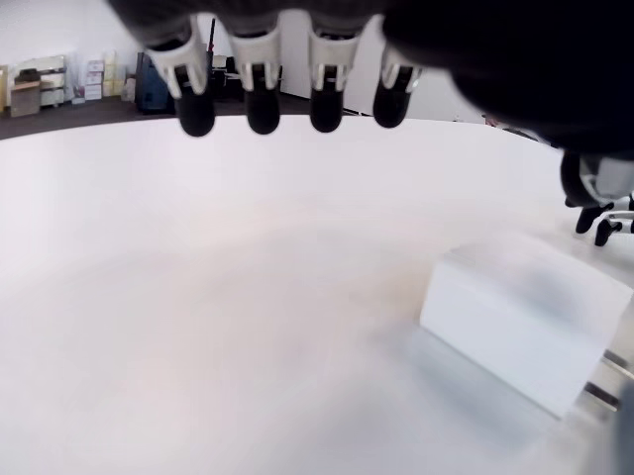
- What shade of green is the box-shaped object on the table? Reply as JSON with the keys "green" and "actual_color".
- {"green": false, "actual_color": "white"}
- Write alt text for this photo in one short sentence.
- Black-tipped robot fingers hang over a white table with a white box-shaped object on it.
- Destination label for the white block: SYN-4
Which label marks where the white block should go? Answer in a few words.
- SYN-4
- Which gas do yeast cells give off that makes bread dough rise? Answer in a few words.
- Carbon dioxide
- How long would a straight line from the point at <573, 421> to the point located at <519, 332> be? A rough figure will do.
- 0.04 meters
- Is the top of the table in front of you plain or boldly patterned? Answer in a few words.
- Plain, with no bold pattern
- What distance is there between the point at <351, 291> and the point at <549, 251>? A rough figure will do.
- 0.08 meters
